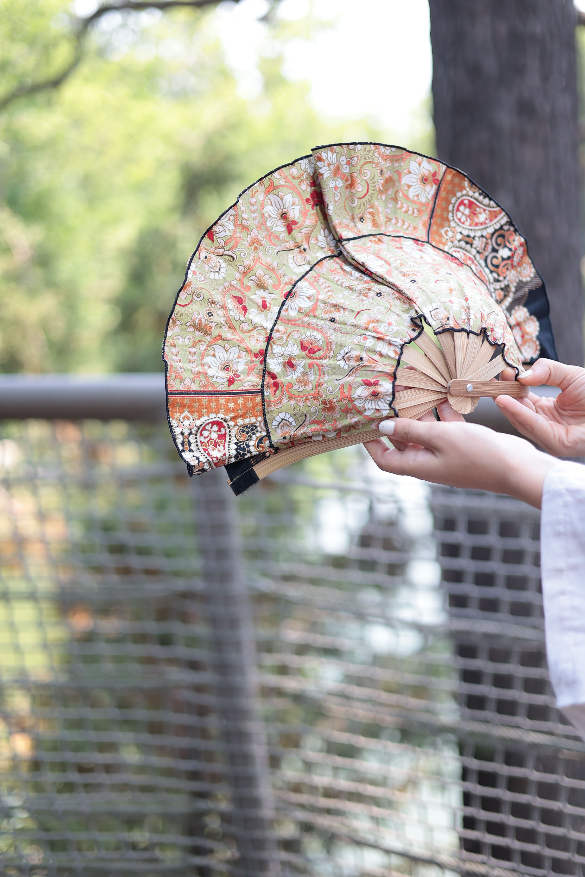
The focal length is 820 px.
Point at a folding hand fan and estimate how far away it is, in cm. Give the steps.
Position in the image: (346, 309)
Endpoints: (169, 396), (514, 227)
Apparent size = √((514 − 169)² + (396 − 227)²) = 384 px
Actual size ≈ 32.5 cm
Depth = focal length × actual size ÷ apparent size = 820 × 32.5 ÷ 384 = 69.4 cm
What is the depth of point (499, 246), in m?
0.752
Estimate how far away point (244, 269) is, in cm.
69.3
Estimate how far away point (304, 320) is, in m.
0.688
